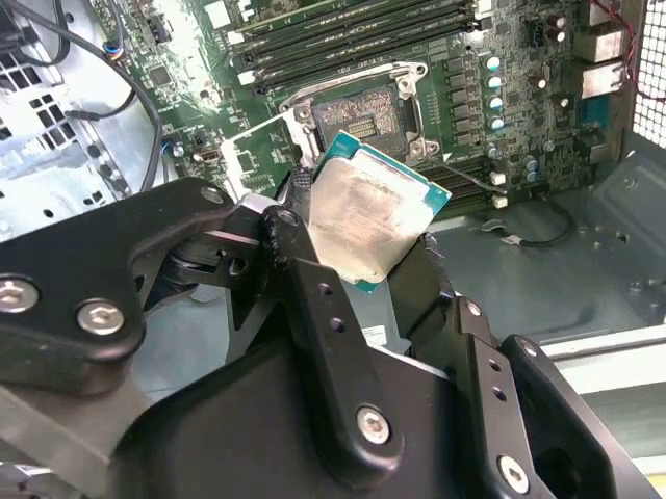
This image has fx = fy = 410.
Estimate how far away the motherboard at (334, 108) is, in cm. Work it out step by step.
Actual size ≈ 30.6 cm
Edge pixels: (158, 108), (608, 108)
Size in the image = 608 − 158 = 450 px
Depth = focal length × actual size ÷ size in the image = 410 × 30.6 ÷ 450 = 27.9 cm
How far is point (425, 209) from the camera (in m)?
0.142
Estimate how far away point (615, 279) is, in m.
0.238
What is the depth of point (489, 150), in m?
0.295
